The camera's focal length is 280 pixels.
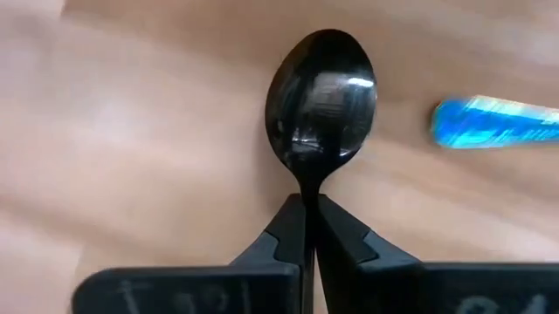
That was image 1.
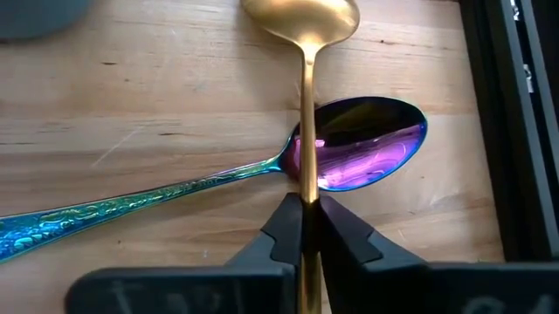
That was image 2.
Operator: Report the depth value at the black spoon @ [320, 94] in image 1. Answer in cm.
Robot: Looking through the camera, the black spoon @ [320, 94] in image 1 is about 8.6 centimetres away.
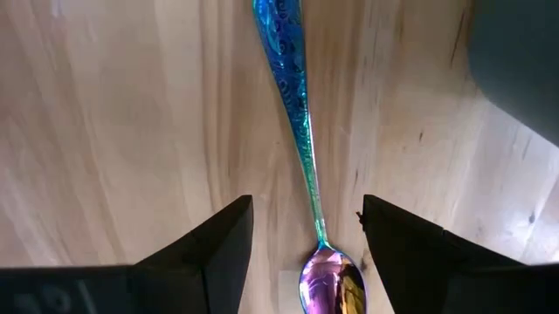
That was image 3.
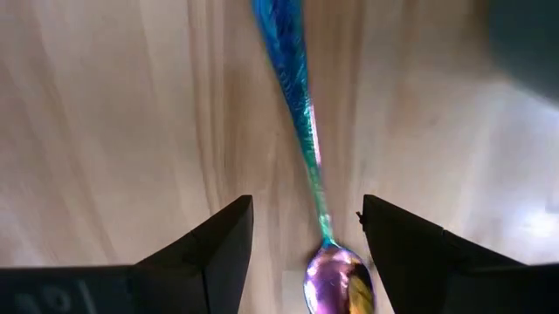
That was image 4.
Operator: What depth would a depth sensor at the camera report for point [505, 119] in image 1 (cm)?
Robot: The depth of point [505, 119] in image 1 is 10.1 centimetres.
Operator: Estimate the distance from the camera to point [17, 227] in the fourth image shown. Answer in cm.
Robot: The distance from the camera to point [17, 227] in the fourth image shown is 12.9 centimetres.
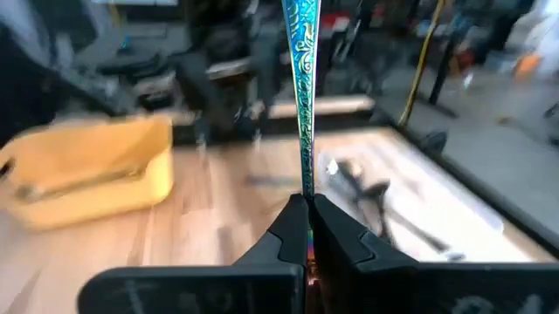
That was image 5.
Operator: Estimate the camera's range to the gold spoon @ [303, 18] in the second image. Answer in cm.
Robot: The camera's distance to the gold spoon @ [303, 18] in the second image comes out to 10.7 centimetres.
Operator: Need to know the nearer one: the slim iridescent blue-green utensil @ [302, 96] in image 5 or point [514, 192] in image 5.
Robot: Between point [514, 192] in image 5 and the slim iridescent blue-green utensil @ [302, 96] in image 5, the nearer to the camera turns out to be the slim iridescent blue-green utensil @ [302, 96] in image 5.
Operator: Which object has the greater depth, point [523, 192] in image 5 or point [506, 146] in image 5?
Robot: In terms of distance to the camera, between point [523, 192] in image 5 and point [506, 146] in image 5 the larger belongs to point [506, 146] in image 5.
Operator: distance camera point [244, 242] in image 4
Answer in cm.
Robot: Relative to the camera, point [244, 242] in image 4 sits at a depth of 8.9 centimetres.
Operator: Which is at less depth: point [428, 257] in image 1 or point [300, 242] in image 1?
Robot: Between point [300, 242] in image 1 and point [428, 257] in image 1, the nearer to the camera turns out to be point [300, 242] in image 1.
